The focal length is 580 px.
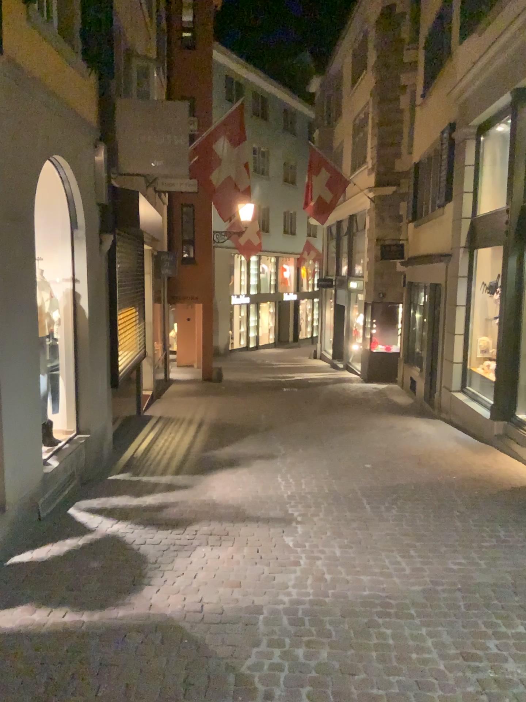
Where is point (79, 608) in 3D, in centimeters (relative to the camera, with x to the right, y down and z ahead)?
(-98, 143, 314)

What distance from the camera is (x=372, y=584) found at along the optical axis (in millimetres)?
3564

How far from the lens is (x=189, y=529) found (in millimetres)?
4375

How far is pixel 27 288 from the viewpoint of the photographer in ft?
13.8

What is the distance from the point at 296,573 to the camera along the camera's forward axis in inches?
145

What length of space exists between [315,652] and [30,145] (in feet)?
12.6

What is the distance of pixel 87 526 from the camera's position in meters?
4.37

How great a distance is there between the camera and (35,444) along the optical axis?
4297 millimetres

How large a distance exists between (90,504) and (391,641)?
2805 mm

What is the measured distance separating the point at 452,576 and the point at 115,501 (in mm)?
2724

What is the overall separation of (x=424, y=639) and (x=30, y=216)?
365cm

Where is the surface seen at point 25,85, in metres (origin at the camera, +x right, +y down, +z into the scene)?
(-1.74, -1.89, 4.28)

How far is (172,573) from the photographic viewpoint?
362cm

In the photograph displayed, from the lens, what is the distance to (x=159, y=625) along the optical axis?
300 cm

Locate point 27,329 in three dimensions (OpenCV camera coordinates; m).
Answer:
(-1.69, -0.10, 4.21)

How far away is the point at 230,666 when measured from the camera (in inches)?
105
